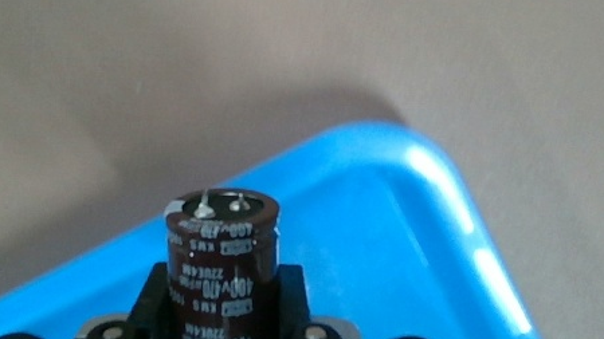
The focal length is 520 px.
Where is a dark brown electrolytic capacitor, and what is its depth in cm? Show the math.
Position in the image: (220, 284)
Endpoints: (169, 290), (277, 290)
Size in the image = 277 - 169 = 108 px
Physical size ≈ 2.7 cm
Depth = focal length * physical size / size in the image = 520 * 2.7 / 108 = 13.0 cm
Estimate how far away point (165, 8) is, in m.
0.204
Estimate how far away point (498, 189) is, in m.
0.213
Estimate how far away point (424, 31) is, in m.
0.202
